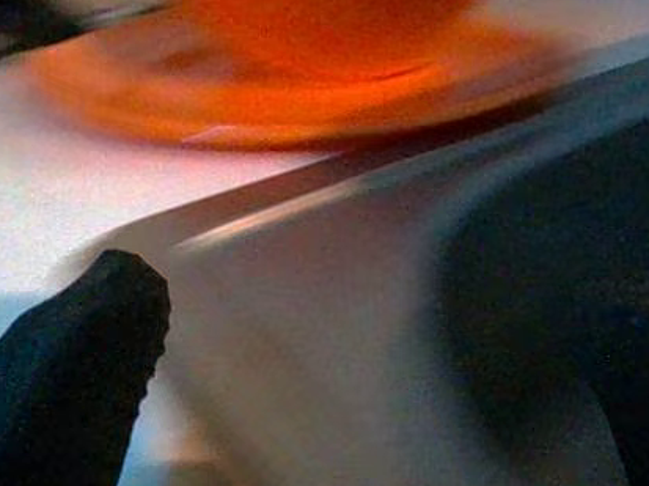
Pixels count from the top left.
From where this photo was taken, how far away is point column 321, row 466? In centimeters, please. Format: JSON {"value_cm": 9.9}
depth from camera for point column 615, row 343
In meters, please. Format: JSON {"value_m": 0.088}
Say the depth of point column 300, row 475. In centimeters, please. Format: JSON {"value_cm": 9.8}
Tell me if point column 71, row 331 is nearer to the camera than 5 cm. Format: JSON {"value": false}
